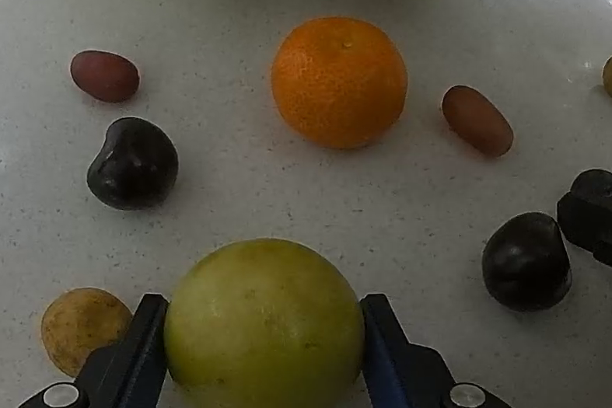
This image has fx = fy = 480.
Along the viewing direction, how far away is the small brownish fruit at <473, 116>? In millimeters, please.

153mm

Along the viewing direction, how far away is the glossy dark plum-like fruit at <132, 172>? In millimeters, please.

138mm

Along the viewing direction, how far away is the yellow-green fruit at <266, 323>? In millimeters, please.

88mm

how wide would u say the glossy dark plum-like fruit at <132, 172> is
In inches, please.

1.0in

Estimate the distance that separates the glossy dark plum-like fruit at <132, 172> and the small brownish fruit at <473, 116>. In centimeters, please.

11.4cm

